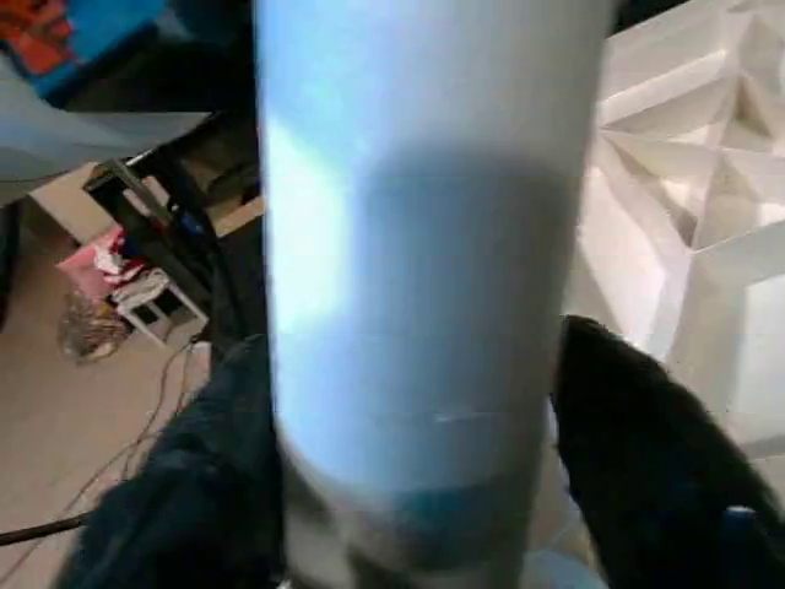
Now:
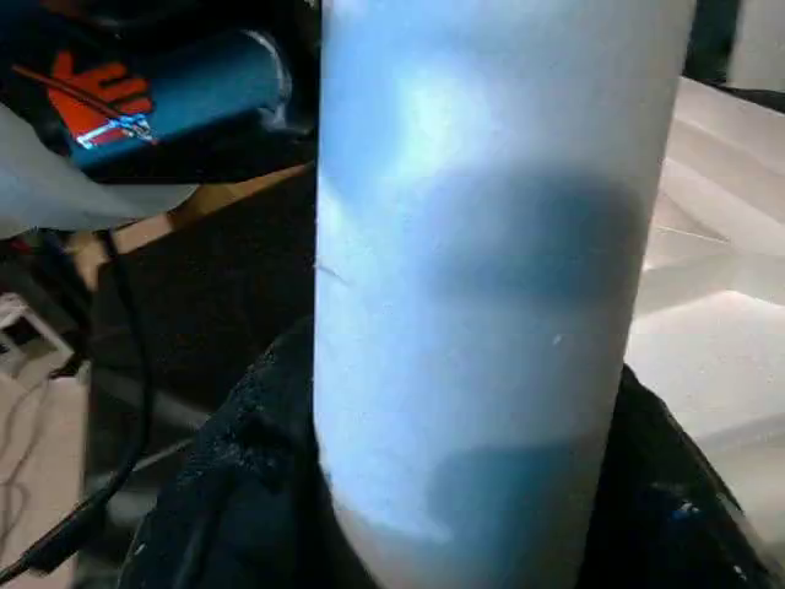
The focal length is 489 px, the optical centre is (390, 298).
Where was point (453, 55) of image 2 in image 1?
out of view
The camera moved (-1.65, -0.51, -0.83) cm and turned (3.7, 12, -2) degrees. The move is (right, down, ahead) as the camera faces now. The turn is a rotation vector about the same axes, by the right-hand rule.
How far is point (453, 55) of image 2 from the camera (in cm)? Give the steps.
In image 1: out of view, so can't triangulate
Estimated depth ≈ 5.0 cm
